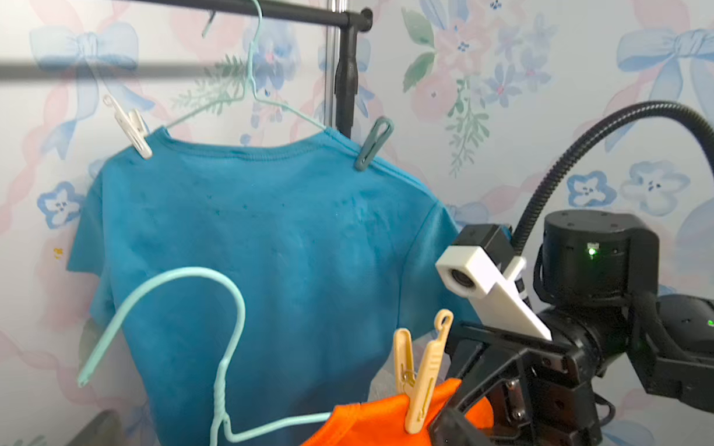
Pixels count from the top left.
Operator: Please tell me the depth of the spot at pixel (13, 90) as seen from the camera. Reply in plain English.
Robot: The z-distance from the camera to the spot at pixel (13, 90) is 0.399 metres.
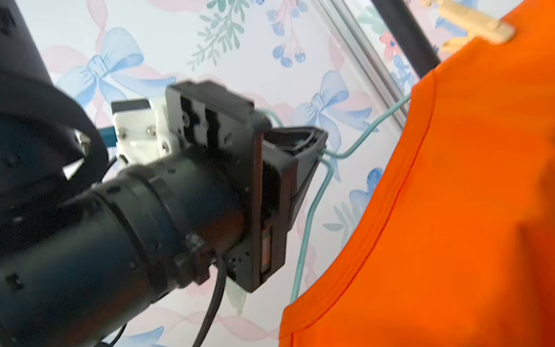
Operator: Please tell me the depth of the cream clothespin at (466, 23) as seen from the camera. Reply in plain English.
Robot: The z-distance from the camera to the cream clothespin at (466, 23) is 0.256 metres.
